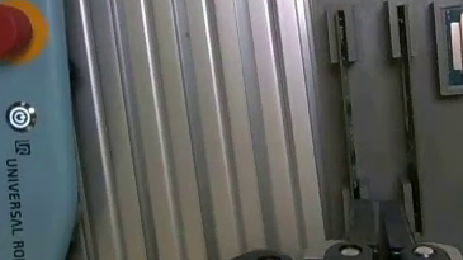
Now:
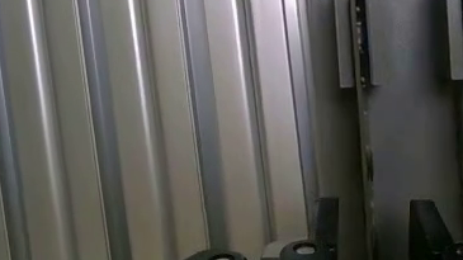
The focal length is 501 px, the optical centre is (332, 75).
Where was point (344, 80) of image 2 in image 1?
[333, 59]
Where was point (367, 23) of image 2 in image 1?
[345, 27]
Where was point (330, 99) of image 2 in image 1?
[326, 72]
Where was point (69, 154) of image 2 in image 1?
[170, 109]
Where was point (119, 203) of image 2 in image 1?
[201, 138]
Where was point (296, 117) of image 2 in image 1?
[306, 83]
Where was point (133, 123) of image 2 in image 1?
[209, 89]
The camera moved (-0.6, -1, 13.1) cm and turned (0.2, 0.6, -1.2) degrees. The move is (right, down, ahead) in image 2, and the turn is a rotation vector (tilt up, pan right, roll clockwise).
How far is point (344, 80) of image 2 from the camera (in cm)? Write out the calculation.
In image 1: (333, 59)
Lens distortion: small
With the camera's turn undone = (333, 59) rotated by (-0.2, -0.6, 1.2) degrees = (328, 61)
Disparity in y = 61 - 80 = -19 px
Pixels from centre = 61 - 75 = -14 px
Depth = (focal length · move down - pixels from centre · move ahead) / disparity = (501 · (-1) - (-14) · 13.1) / (-19) = (-501 - (-183.4)) / (-19) = -317.6 / (-19) = 16.7 cm
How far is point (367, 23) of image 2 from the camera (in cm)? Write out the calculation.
In image 1: (345, 27)
Lens distortion: small
With the camera's turn undone = (345, 27) rotated by (-0.2, -0.6, 1.2) degrees = (341, 29)
Disparity in x = 341 - 367 = -26 px
Pixels from centre = 341 - 332 = 9 px
Depth = (focal length · move right - pixels from centre · move ahead) / disparity = (501 · (-0.6) - 9 · 13.1) / (-26) = (-300.6 - 117.9) / (-26) = -418.5 / (-26) = 16.1 cm
